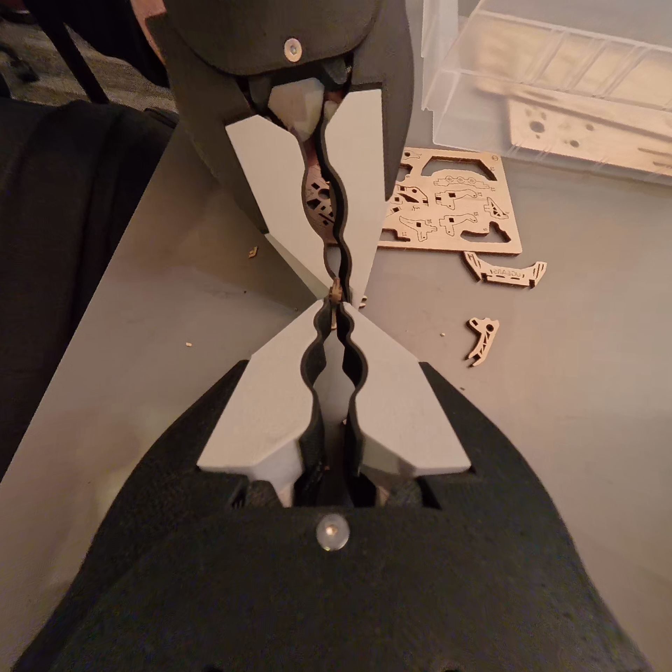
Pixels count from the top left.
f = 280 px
the grey table located at x=545, y=436 camera distance: 0.159 metres
the spot at x=160, y=327 camera depth: 0.160 metres
depth to the spot at x=417, y=30: 0.272 metres
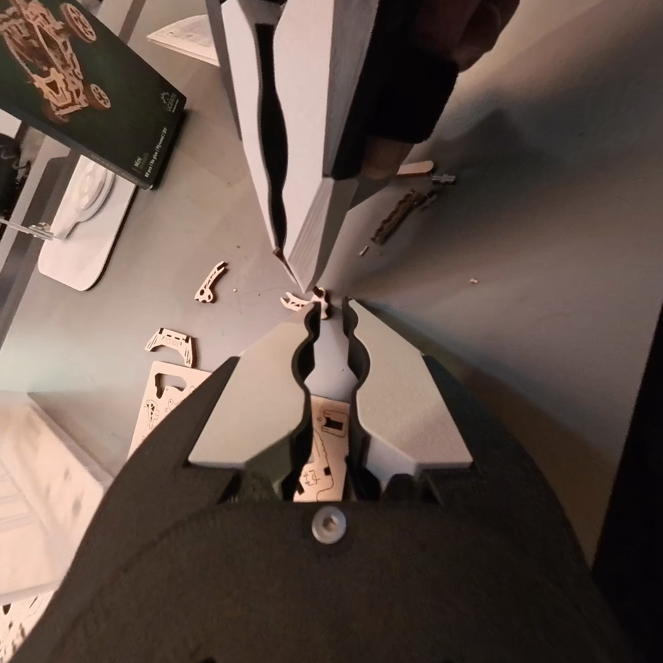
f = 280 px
the dark box located at x=82, y=82 camera distance: 0.215 metres
the spot at x=494, y=246 camera depth: 0.128 metres
depth to the white board located at x=86, y=254: 0.299 metres
